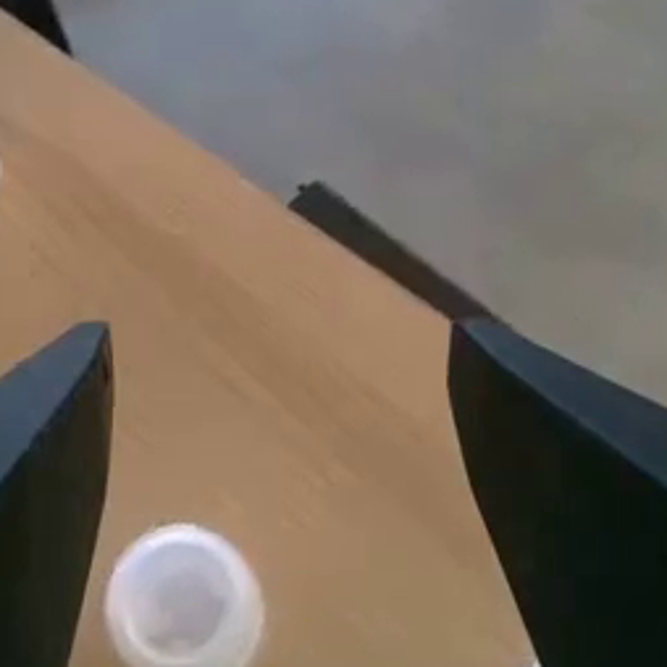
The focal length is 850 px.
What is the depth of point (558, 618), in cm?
8.1
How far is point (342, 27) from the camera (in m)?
1.614
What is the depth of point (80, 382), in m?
0.085
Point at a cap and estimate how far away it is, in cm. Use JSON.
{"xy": [182, 597], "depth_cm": 17.7}
